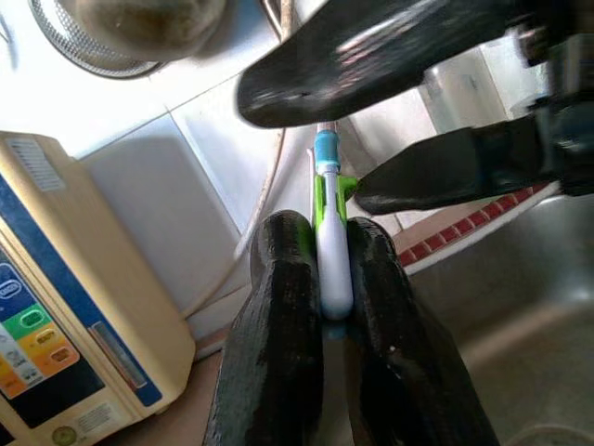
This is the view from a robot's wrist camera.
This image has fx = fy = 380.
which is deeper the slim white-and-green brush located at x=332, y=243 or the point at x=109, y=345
The point at x=109, y=345.
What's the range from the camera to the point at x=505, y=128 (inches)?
5.0 in.
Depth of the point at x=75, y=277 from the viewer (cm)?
30.7 cm.
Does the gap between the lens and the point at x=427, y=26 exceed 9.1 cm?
No.
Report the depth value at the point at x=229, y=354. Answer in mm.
61 mm.
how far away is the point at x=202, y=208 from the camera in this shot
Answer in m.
0.479 m.
